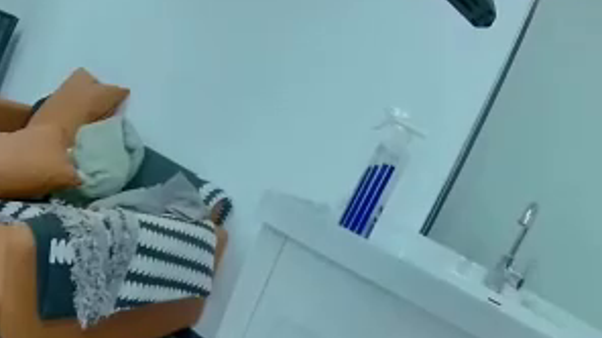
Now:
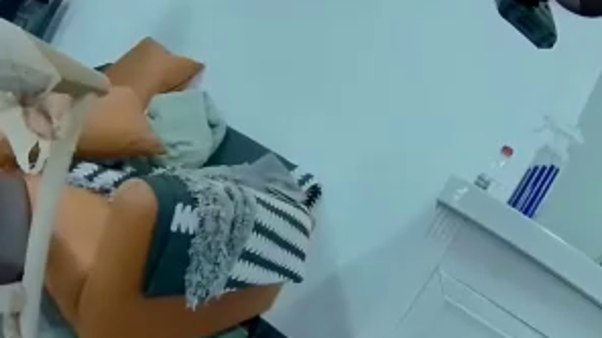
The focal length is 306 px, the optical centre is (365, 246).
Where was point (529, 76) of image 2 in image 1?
[428, 66]
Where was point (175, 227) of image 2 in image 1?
[53, 259]
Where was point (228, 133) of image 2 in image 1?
[148, 155]
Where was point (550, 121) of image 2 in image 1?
[390, 116]
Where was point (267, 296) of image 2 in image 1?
[186, 309]
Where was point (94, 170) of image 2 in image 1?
[19, 207]
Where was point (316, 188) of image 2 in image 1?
[226, 202]
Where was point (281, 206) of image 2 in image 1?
[174, 226]
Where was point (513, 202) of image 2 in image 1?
[349, 209]
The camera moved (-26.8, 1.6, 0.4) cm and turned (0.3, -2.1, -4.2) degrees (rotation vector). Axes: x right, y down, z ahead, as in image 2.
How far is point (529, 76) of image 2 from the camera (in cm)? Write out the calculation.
Match in image 1: (428, 66)
Lens distortion: too large to triangulate
Depth by eye: about 86.4 cm
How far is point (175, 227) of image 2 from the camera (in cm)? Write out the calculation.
Match in image 1: (53, 259)
Lens distortion: too large to triangulate
Depth by eye: about 44.9 cm
